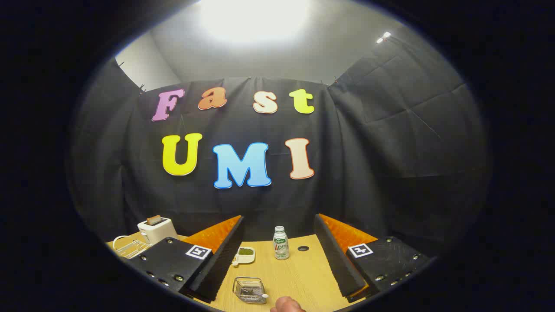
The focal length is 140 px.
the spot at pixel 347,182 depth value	855 mm
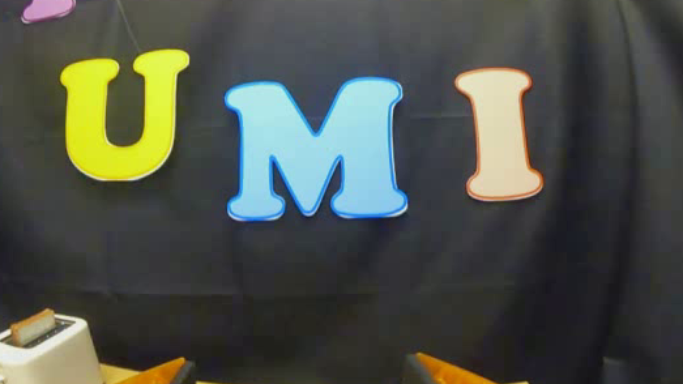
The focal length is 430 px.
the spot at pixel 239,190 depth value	792 mm
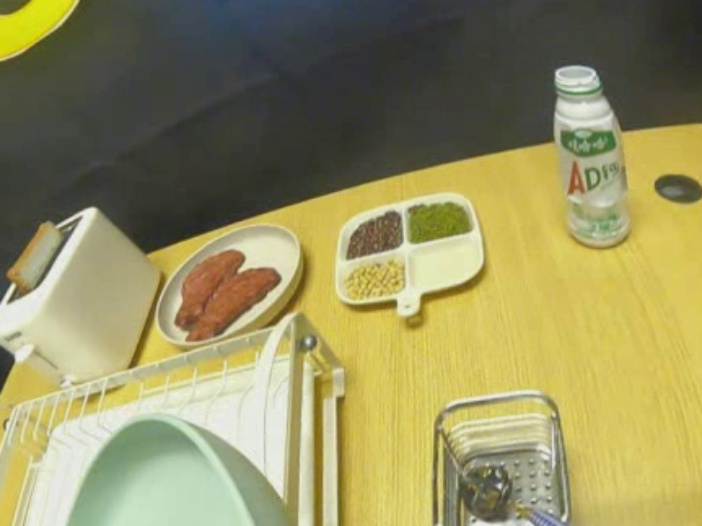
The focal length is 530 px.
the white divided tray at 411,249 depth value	555 mm
